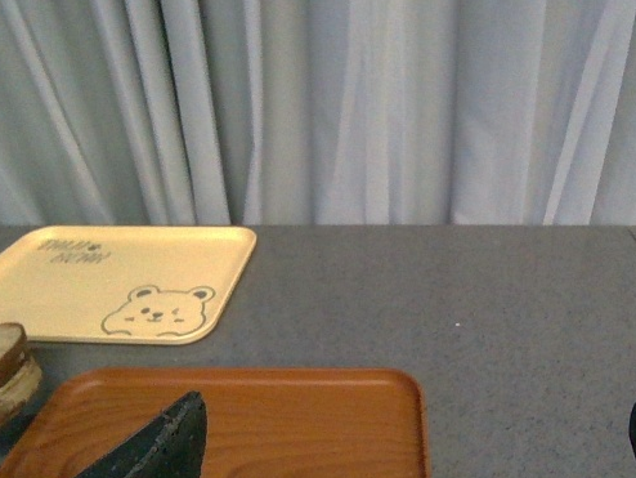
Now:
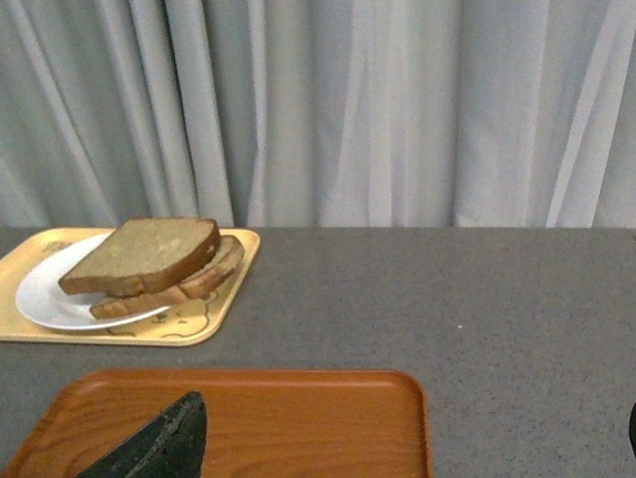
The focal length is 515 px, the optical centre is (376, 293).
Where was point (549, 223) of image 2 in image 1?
[546, 220]
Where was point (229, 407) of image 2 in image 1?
[226, 406]
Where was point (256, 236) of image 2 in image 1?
[253, 234]
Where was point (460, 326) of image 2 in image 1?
[457, 324]
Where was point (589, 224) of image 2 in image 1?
[586, 222]
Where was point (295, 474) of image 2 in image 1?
[292, 473]
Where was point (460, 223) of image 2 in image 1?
[457, 220]
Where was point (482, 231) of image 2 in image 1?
[479, 229]
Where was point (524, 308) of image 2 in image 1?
[522, 306]
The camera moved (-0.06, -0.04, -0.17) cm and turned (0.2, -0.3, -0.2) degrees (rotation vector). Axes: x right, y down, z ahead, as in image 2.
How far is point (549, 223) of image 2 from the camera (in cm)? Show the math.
Match in image 1: (546, 220)
Lens distortion: small
With the camera's turn undone = (546, 220) rotated by (-0.2, 0.3, 0.2) degrees = (549, 222)
Parallax in y = 222 - 223 = -1 px, too small to triangulate
Depth by eye: about 67.0 cm
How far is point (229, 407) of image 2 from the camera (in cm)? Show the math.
Match in image 1: (226, 406)
Lens distortion: small
With the camera's turn undone = (226, 406) rotated by (-0.2, 0.3, 0.2) degrees = (228, 407)
Parallax in x = 228 - 229 = -1 px, too small to triangulate
Depth by eye: about 42.5 cm
